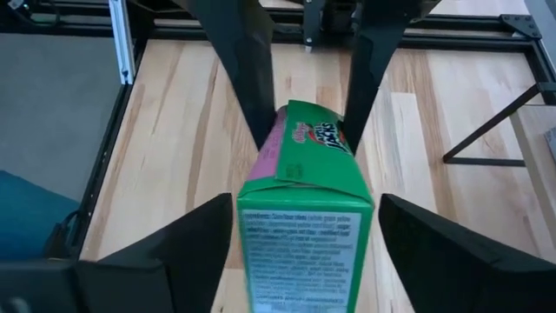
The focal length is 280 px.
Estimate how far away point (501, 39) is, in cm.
53.4
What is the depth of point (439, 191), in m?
0.423
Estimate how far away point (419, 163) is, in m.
0.443
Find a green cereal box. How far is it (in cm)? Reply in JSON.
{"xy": [306, 205], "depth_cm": 9.0}
